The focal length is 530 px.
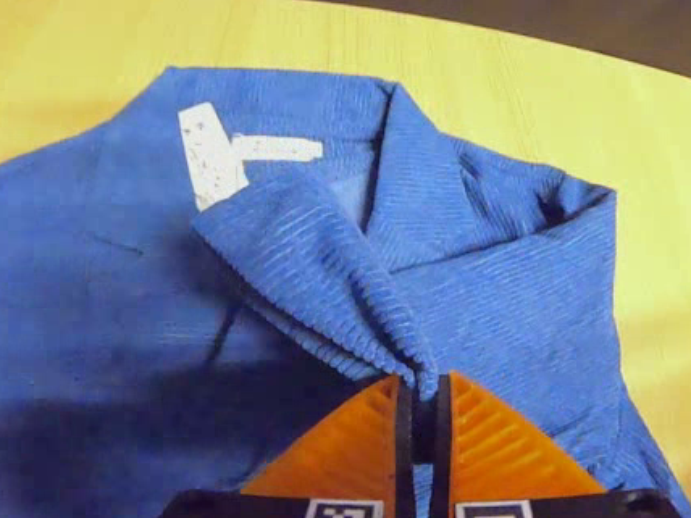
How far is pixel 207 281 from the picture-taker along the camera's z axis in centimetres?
23.6

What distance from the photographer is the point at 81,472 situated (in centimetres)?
19.0

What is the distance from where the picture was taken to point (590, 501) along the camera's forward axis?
0.074 meters

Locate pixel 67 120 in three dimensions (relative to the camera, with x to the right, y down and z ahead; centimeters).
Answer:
(-17.6, -9.1, 27.7)

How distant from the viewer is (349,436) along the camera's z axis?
114 mm

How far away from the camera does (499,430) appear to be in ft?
0.370

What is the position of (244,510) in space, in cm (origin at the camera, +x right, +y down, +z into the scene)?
(-1.9, 5.0, 8.0)

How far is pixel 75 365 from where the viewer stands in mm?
211

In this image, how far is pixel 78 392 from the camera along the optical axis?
0.675 ft

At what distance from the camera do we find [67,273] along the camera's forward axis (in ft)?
0.745

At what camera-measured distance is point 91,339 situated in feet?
0.713

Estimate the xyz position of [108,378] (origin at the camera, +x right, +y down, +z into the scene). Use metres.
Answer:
(-0.108, 0.063, 0.212)
